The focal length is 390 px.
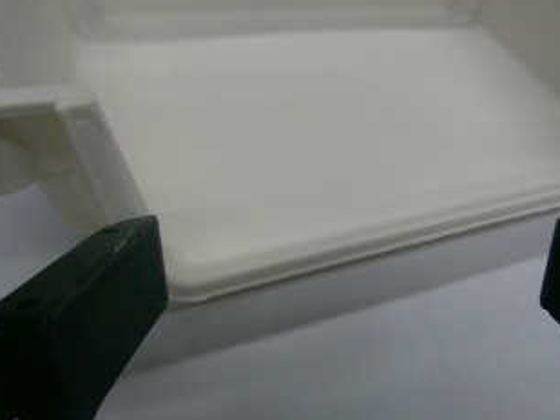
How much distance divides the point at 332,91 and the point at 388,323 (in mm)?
136

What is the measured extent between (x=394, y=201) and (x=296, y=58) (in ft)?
0.379

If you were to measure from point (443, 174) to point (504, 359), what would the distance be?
9.0 cm

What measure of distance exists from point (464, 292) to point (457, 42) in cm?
20.1

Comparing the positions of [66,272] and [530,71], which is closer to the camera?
[66,272]

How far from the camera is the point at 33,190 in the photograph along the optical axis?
6.42 inches

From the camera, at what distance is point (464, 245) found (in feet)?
0.532

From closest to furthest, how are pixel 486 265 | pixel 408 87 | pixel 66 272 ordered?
pixel 66 272 → pixel 486 265 → pixel 408 87

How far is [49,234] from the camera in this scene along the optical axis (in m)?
0.152

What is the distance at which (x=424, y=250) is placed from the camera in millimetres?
159

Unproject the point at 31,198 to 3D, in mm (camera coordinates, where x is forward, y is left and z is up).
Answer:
(161, 95, 5)

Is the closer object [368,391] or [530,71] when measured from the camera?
[368,391]

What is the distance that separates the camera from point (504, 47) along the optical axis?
0.265 metres

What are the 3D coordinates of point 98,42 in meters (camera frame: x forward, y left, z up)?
(0.226, 0.100, 0.093)

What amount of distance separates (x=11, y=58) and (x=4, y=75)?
57mm

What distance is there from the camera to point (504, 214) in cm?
15.2

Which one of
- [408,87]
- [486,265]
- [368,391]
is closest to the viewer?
[368,391]

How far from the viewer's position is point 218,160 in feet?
0.595

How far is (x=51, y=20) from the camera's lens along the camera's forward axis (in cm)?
19.0

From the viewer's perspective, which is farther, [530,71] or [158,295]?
[530,71]

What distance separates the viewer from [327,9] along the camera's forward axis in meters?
0.269

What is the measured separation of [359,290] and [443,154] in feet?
0.311

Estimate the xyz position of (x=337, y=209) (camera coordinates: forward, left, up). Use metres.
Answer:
(0.170, -0.025, 0.000)
